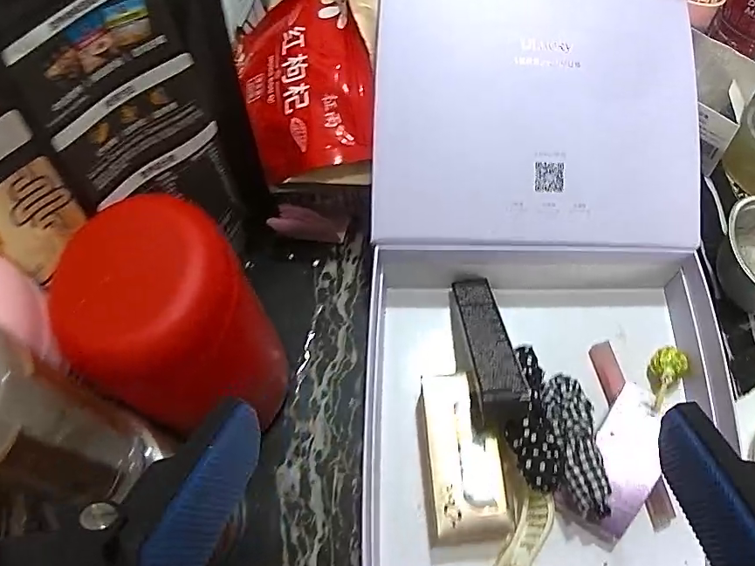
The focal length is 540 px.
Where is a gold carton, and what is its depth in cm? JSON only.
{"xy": [461, 475], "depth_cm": 27.8}
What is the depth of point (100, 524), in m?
0.066
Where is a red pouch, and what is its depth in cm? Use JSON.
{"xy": [304, 83], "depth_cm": 33.3}
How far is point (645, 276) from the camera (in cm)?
37.4
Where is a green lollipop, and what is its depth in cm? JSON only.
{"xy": [668, 362], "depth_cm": 33.3}
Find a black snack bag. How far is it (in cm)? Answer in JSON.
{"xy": [46, 83], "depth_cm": 19.5}
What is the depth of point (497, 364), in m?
0.290
